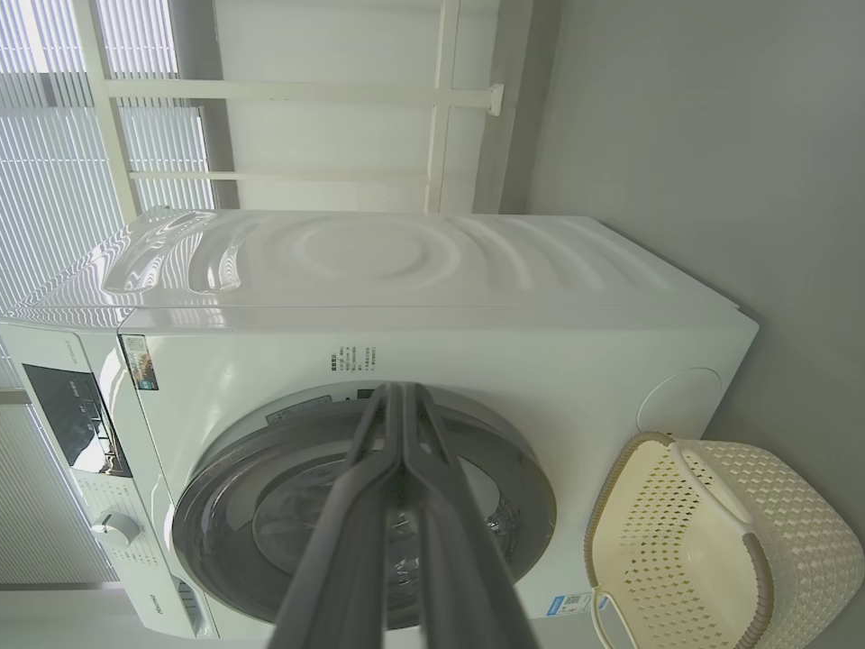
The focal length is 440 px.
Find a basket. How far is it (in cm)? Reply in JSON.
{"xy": [714, 549], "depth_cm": 59.3}
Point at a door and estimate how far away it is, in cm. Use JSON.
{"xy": [517, 478], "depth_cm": 51.4}
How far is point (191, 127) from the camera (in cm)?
131.9
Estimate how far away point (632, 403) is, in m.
0.536
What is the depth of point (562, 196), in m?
1.012
